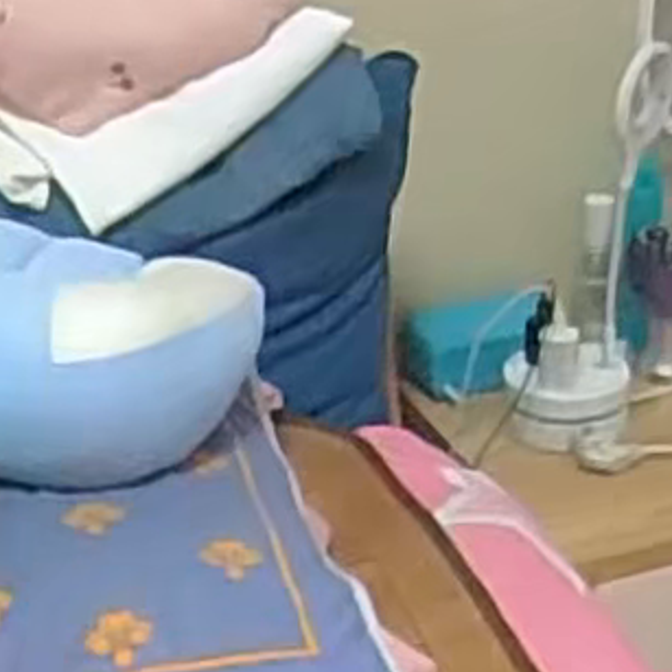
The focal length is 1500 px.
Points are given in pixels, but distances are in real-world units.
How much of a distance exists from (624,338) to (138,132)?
0.52 metres

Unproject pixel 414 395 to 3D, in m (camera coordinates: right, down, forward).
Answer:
(0.070, 0.053, 1.336)

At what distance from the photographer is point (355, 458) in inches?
40.64

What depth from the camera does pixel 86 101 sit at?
1.06m

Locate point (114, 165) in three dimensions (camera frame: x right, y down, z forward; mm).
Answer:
(-155, -119, 1059)

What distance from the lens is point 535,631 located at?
88.9 centimetres

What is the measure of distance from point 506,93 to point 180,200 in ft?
1.69

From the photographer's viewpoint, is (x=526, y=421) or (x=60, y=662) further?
(x=526, y=421)

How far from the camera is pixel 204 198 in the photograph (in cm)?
106.1

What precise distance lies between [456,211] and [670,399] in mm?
291

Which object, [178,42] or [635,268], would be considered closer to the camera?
[178,42]

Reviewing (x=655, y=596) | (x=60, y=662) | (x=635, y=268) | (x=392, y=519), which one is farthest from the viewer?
(x=635, y=268)

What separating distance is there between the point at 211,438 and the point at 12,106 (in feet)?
1.04

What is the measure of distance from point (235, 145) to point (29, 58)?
6.01 inches

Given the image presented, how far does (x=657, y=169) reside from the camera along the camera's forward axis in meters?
1.40

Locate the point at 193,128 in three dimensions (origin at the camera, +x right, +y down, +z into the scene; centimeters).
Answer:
(-10.0, -14.5, 106.4)

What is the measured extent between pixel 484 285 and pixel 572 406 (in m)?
0.28

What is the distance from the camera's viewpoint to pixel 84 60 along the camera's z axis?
104.2cm

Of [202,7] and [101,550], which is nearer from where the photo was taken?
[101,550]

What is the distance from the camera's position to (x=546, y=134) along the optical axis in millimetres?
1487

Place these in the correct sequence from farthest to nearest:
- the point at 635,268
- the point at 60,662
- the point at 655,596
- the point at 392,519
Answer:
1. the point at 635,268
2. the point at 655,596
3. the point at 392,519
4. the point at 60,662

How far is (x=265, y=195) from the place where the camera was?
3.503 ft

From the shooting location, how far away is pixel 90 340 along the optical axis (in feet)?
2.73
